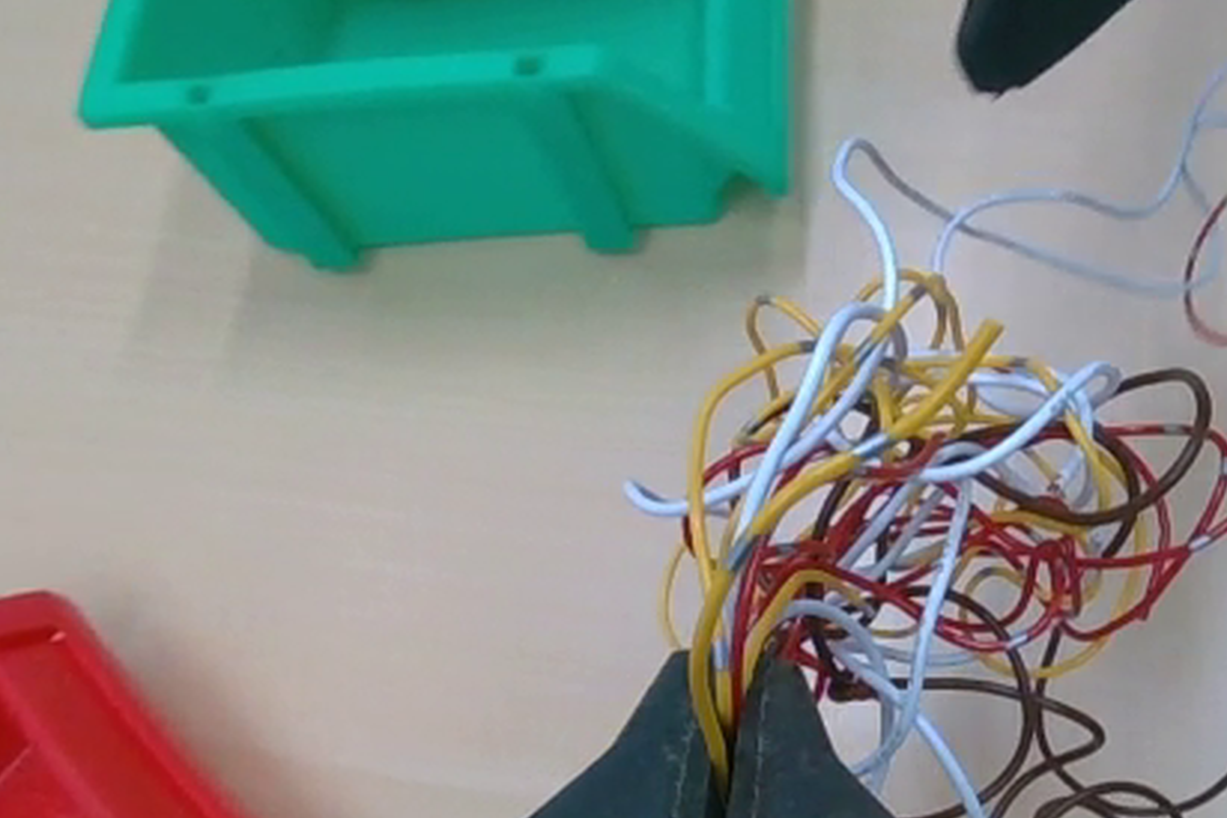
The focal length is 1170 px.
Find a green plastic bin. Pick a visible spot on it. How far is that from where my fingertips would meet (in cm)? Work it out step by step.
Where the fingertips would meet: at (738, 678), depth ≈ 14.9 cm
Green plastic bin: at (401, 28), depth ≈ 39.5 cm
Forward = object depth − fingertip depth = 39.5 − 14.9 = 24.6 cm
Right of the fingertips ≈ -12.4 cm
Down from the fingertips ≈ -19.4 cm
Total distance = √(forward² + right² + down²) = √(24.6² + (-12.4)² + (-19.4)²) = 33.7 cm
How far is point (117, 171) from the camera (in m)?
0.397
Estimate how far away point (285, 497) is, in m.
0.344
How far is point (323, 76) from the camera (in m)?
0.288
